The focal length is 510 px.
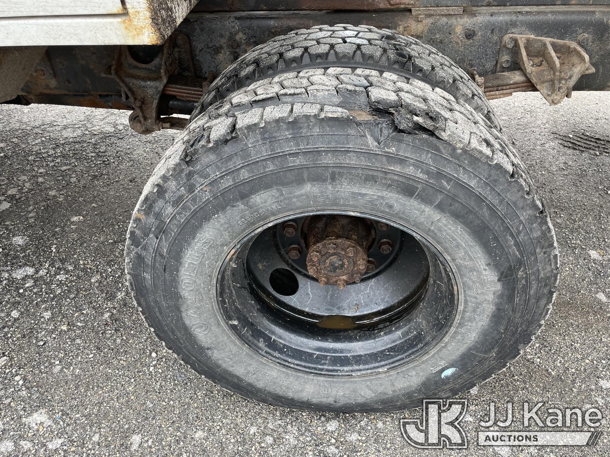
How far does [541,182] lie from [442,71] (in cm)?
198

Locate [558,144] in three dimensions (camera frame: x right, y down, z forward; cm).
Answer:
(203, -67, 404)

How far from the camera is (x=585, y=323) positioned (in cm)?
249

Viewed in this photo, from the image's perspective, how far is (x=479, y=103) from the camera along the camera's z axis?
2029mm

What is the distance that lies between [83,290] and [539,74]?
99.1 inches

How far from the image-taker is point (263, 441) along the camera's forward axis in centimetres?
202

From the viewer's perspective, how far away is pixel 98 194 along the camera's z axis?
11.6 feet

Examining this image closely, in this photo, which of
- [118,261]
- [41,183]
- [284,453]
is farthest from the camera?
[41,183]

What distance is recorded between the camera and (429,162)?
149 centimetres

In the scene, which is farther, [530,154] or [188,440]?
[530,154]

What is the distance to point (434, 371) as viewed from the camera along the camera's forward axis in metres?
1.85

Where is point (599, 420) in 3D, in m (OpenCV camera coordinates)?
(1.20, 0.78, 2.06)

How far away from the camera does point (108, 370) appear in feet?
7.61

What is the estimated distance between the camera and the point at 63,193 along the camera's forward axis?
3.56 metres

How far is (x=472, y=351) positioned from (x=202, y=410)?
113 centimetres

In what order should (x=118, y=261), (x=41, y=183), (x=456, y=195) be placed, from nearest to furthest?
(x=456, y=195) < (x=118, y=261) < (x=41, y=183)

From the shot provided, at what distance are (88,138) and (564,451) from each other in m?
3.97

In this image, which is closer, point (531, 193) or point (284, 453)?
point (531, 193)

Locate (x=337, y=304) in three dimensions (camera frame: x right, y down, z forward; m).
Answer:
(0.13, 0.31, 2.12)

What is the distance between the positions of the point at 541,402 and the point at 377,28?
1.75 m

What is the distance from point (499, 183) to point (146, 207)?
1.10m

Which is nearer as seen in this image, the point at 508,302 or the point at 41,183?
the point at 508,302

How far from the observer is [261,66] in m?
2.02
